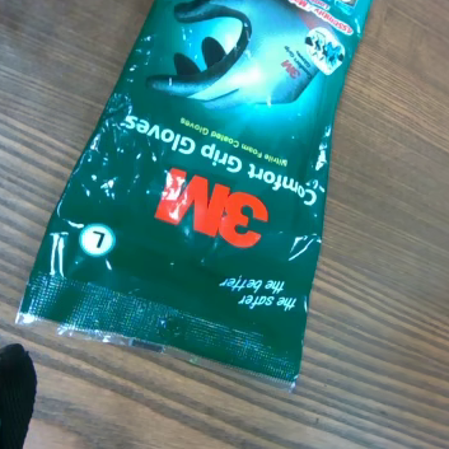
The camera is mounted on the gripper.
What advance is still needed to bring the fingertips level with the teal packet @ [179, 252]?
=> 0.110 meters
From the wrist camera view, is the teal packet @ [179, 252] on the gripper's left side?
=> yes
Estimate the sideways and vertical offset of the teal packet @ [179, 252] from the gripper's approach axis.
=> 0.043 meters left, then 0.034 meters down
